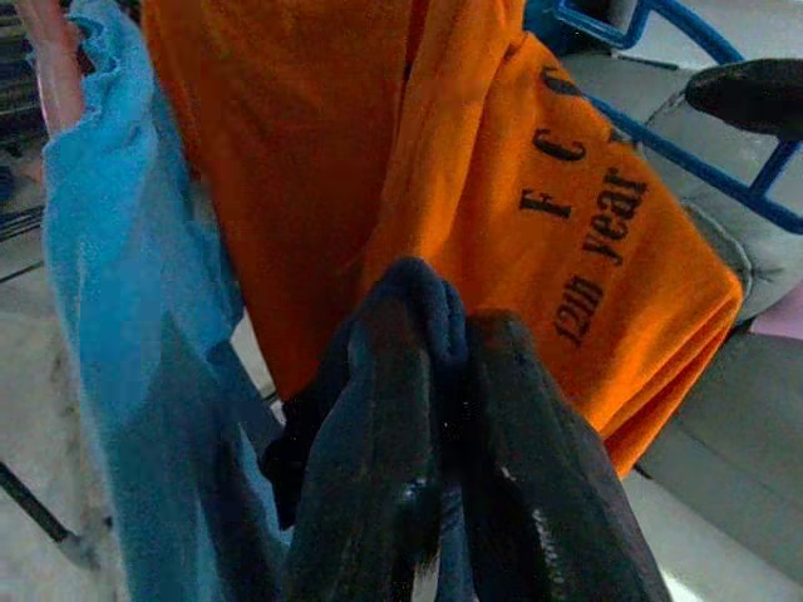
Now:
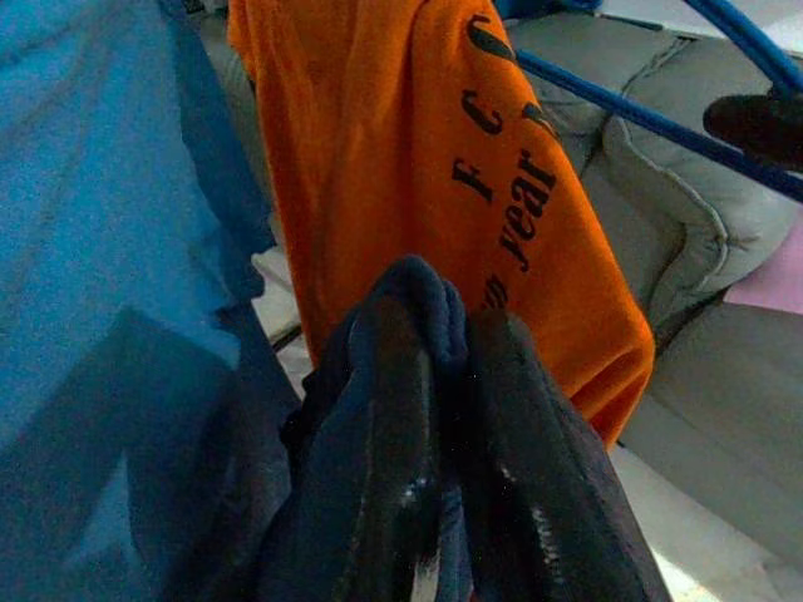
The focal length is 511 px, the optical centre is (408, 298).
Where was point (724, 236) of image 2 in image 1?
[748, 267]
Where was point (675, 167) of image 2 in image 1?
[698, 200]
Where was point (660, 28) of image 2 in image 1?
[676, 67]
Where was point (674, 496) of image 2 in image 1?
[699, 528]
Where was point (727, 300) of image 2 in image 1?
[752, 330]
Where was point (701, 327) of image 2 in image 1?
[726, 357]
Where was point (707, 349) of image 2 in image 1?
[732, 378]
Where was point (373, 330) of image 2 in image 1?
on the gripper
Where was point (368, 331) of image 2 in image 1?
on the gripper
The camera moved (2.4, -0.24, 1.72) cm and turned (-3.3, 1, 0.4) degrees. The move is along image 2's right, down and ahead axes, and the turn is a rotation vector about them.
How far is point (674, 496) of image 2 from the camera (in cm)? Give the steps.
Match in image 1: (699, 528)
Lens distortion: small
Without the rotation = (699, 528) rotated by (3.3, -1, -0.4) degrees = (682, 490)
Shift in x = 682 - 674 = 8 px, too small to triangulate
Depth ~ 88.6 cm
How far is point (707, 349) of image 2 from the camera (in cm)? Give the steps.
Match in image 1: (732, 378)
Lens distortion: small
Without the rotation = (732, 378) rotated by (3.3, -1, -0.4) degrees = (718, 345)
Shift in x = 718 - 707 = 11 px
Pixels from centre = 718 - 408 = 310 px
Depth = (focal length * move right - pixels from centre * move ahead) / shift = (511 * 2.4 - 310 * 1.72) / 11 = (1226.4 - 533.2) / 11 = 693.2 / 11 = 63.0 cm
